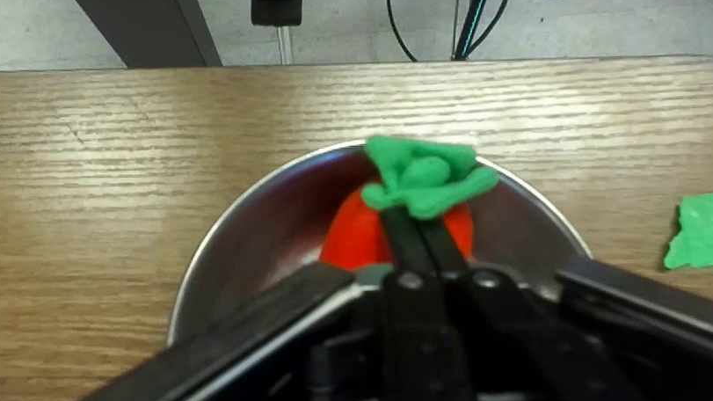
how much deeper in the frame is the red plushy at (355, 231) than the spot at pixel (669, 326)
5.6 cm.

Roughly how far is the shiny metal bowl at (243, 255) from the spot at pixel (669, 326) in the actual scene?
11.5 cm.

I need the actual distance from the spot at pixel (19, 265) to the red plushy at (355, 231), not the on-screen one.
12.9 cm.

Which is at less depth: the spot at pixel (223, 175) or the shiny metal bowl at (243, 255)?
The shiny metal bowl at (243, 255).

Would you say the spot at pixel (498, 159) sits under 50 cm away from the camera? Answer yes or no.
Yes.

Tell me whether the spot at pixel (19, 265) is closer to the camera than the spot at pixel (317, 2). Answer yes or no.
Yes.

What's the distance from my viewpoint to the spot at pixel (178, 167)?
22.8 cm.

